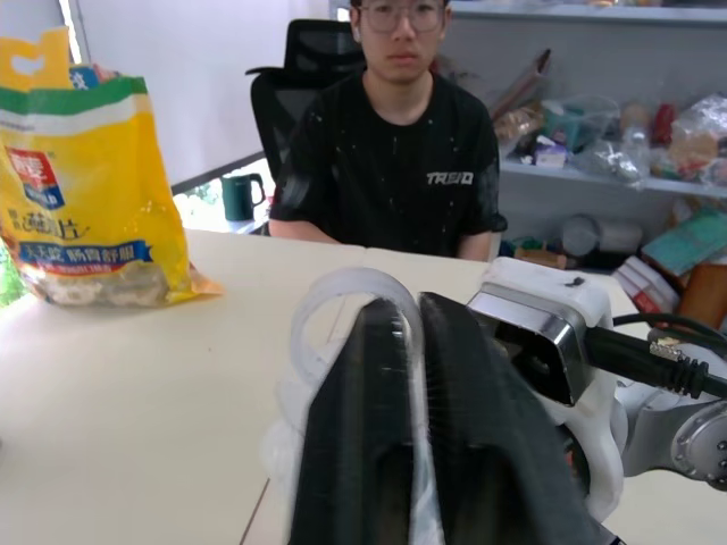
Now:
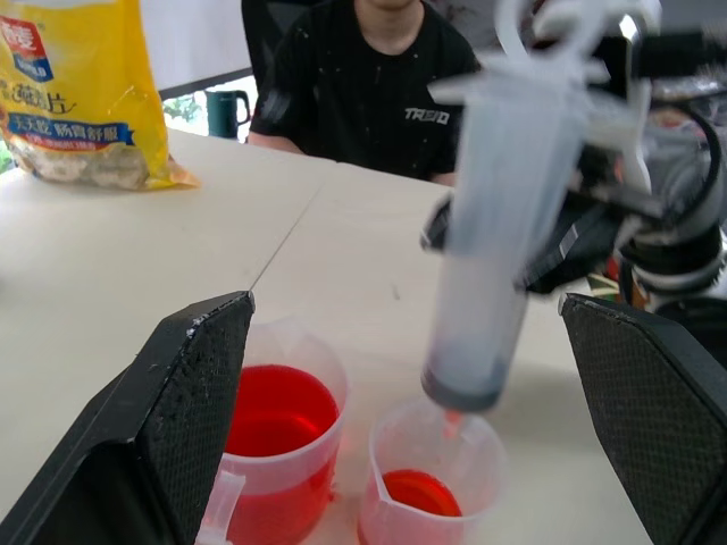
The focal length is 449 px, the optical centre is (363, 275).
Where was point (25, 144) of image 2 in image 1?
[37, 272]
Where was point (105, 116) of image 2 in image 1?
[120, 235]
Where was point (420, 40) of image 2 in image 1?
[433, 106]
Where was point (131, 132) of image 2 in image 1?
[148, 248]
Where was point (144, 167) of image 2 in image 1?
[164, 282]
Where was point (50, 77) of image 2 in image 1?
[61, 204]
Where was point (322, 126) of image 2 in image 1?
[342, 204]
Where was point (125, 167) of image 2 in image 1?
[143, 285]
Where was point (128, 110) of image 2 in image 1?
[145, 226]
